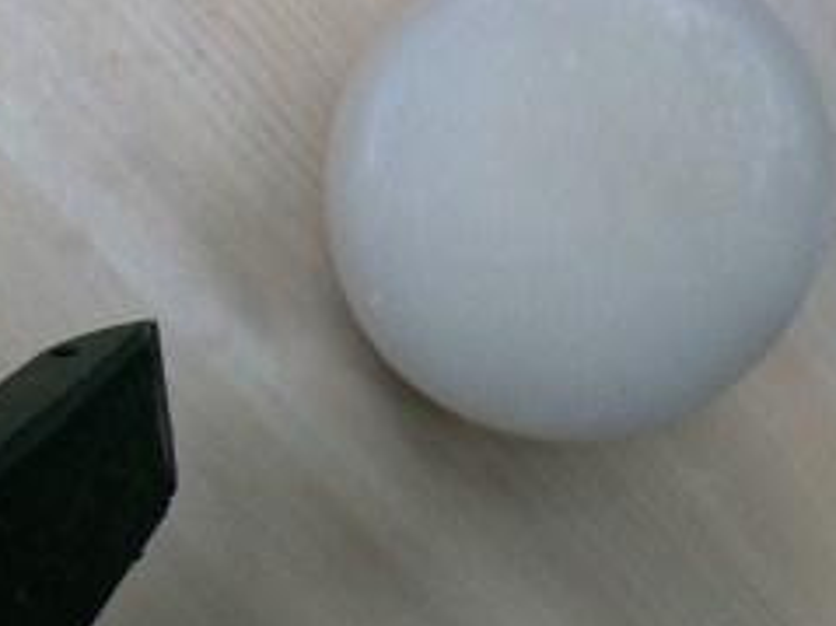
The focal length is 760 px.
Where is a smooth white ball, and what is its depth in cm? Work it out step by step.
Position in the image: (582, 162)
Opposite edges: (397, 369), (761, 6)
Size in pixels = √((761 - 397)² + (369 - 6)²) = 514 px
True size ≈ 6.4 cm
Depth = focal length · true size / size in pixels = 760 · 6.4 / 514 = 9.5 cm
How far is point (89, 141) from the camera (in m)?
0.118
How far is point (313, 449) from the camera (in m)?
0.133
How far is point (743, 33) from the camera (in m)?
0.092
